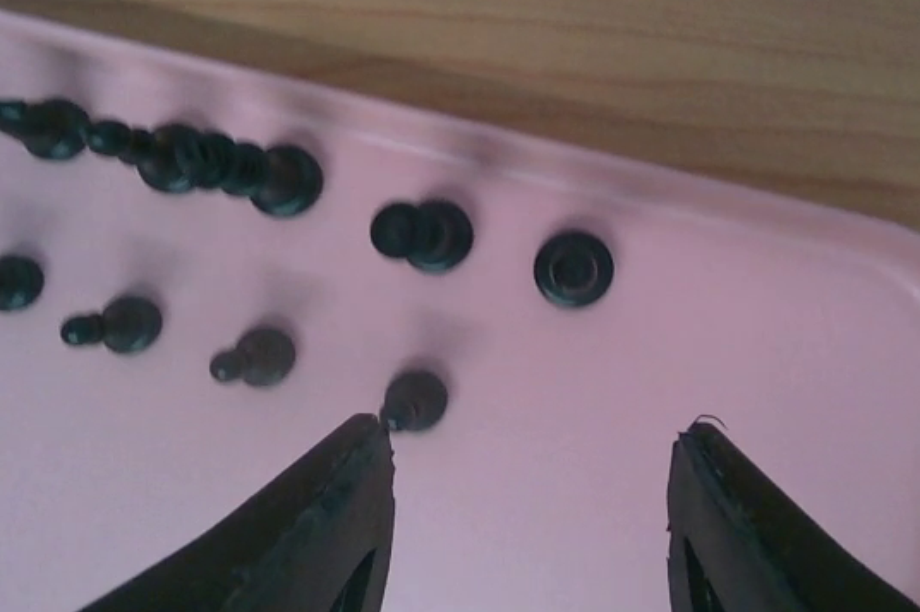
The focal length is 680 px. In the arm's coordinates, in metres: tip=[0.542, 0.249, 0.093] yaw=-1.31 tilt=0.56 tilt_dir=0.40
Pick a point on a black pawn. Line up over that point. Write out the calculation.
Black pawn: at (11, 282)
Going straight down, the gripper lands at: (563, 386)
Error right in the image ≈ -0.145 m
Error up in the image ≈ 0.024 m
Image right, in the arm's axes = (cos(yaw), sin(yaw)) = (cos(-1.31), sin(-1.31)) = (0.258, -0.966)
Image up, in the arm's axes = (-sin(yaw), cos(yaw)) = (0.966, 0.258)
Move = error right × image right + error up × image up = -0.145 × (0.258, -0.966) + 0.024 × (0.966, 0.258) = (-0.014, 0.146) m
Target = tip + move = (0.542, 0.249) + (-0.014, 0.146) = (0.528, 0.395) m
Distance to move = √((-0.014)² + 0.146²) = 0.147 m
Lined up to begin with (within 0.02 m)? 0.147 ≥ 0.02, so no
